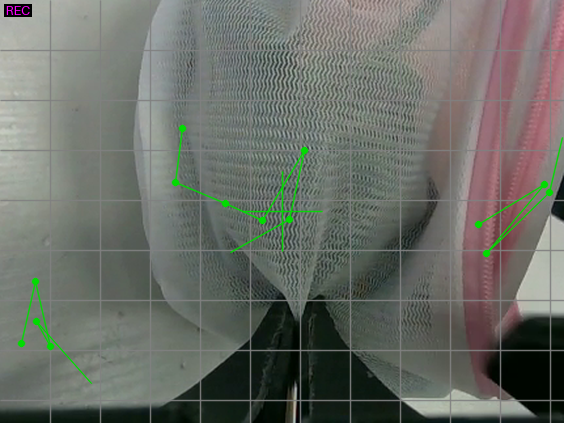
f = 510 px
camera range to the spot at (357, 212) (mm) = 125
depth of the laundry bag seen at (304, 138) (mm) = 123
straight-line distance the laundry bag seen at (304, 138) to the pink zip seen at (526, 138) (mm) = 51
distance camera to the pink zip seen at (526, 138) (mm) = 106
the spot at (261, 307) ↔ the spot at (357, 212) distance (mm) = 42
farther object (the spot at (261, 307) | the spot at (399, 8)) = spot at (261, 307)
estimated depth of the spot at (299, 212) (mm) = 127
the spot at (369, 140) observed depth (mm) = 122
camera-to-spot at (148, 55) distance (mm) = 149
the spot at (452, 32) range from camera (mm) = 118
